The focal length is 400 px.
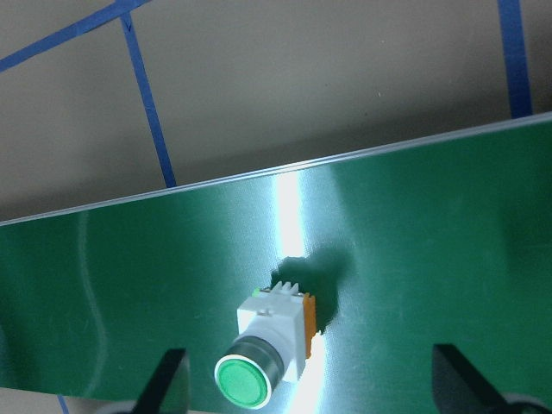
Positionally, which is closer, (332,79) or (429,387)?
(429,387)

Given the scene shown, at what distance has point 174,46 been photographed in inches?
11.10

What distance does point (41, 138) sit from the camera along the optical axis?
0.356 meters

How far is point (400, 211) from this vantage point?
0.617ft

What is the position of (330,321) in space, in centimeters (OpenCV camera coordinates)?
(2.8, 6.3, 21.7)

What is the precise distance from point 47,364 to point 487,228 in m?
0.337

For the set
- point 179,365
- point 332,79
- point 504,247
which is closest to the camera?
point 179,365

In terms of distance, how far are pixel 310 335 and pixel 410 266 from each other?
0.211ft

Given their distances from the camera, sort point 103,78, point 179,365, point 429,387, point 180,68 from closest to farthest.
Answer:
point 179,365
point 429,387
point 180,68
point 103,78

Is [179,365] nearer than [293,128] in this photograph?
Yes

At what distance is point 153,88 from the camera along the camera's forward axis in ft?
0.977

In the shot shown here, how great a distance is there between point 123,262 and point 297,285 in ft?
0.409

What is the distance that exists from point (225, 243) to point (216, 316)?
5.1 centimetres

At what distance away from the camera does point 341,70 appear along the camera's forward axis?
0.243 metres

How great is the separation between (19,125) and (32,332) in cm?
18.5

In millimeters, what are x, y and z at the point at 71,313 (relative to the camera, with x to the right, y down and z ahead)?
(-157, 81, 300)

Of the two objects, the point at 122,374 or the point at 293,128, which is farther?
the point at 122,374

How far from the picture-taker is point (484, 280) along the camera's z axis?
182 millimetres

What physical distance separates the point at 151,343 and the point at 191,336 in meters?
0.037

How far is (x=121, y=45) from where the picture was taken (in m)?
0.299

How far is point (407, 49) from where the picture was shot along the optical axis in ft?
0.744

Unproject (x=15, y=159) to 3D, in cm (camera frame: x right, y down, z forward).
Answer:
(-25.0, -4.5, 37.7)

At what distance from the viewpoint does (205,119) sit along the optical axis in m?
0.288
